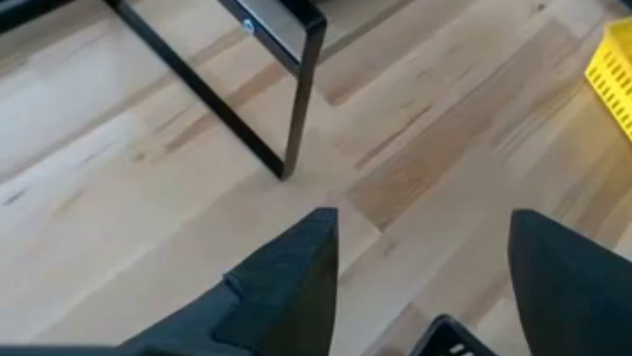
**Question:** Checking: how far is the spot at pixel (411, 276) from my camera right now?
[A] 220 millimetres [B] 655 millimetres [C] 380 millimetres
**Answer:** [C]

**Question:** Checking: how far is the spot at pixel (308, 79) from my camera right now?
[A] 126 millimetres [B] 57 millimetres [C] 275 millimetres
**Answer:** [C]

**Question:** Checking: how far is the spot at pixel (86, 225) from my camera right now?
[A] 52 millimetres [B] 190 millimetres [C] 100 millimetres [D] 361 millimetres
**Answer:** [D]

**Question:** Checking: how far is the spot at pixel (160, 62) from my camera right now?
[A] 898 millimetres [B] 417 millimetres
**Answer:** [B]

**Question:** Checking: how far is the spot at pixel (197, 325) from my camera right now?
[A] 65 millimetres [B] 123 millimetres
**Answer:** [A]

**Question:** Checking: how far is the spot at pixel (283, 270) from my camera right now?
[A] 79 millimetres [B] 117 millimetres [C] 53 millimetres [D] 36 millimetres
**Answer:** [A]

